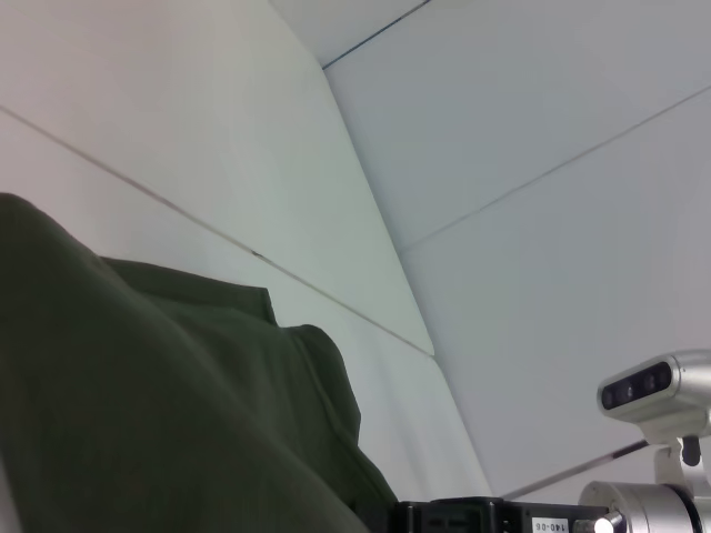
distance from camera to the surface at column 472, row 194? 0.995 m
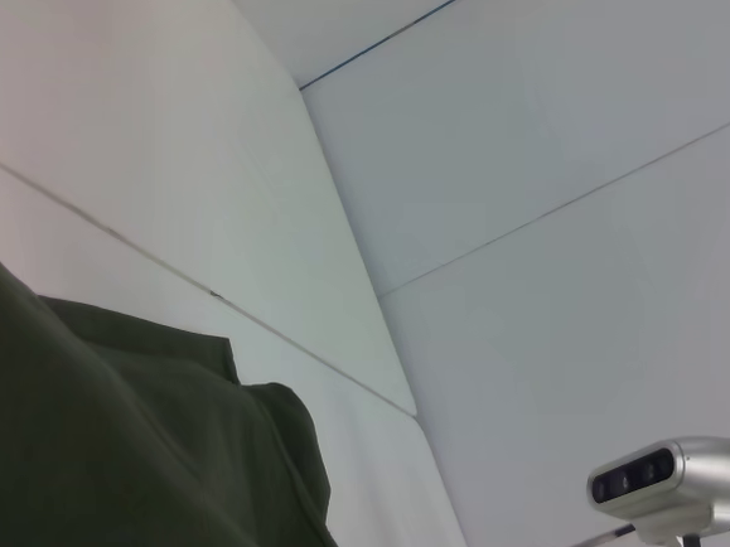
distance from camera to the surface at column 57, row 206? 0.400 m
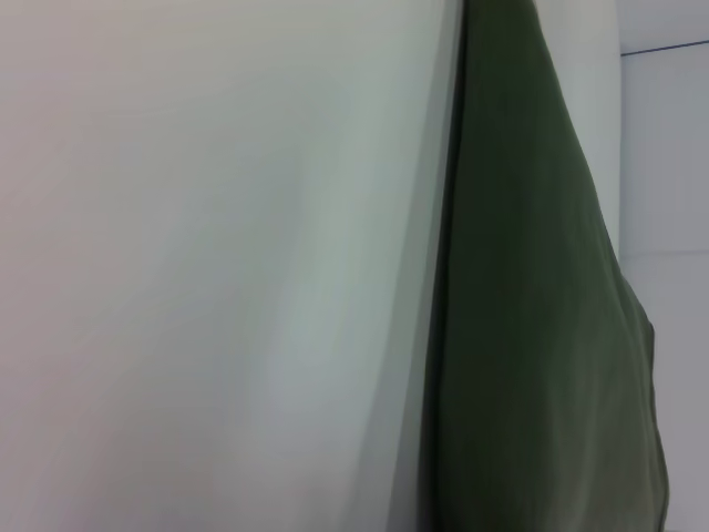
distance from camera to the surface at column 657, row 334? 0.900 m
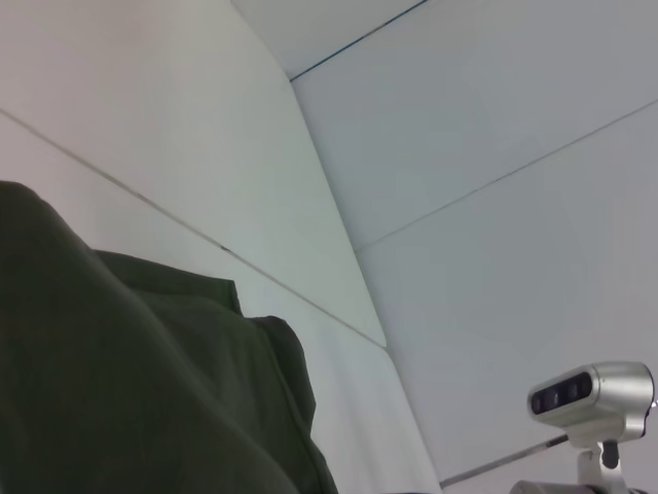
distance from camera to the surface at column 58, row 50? 0.434 m
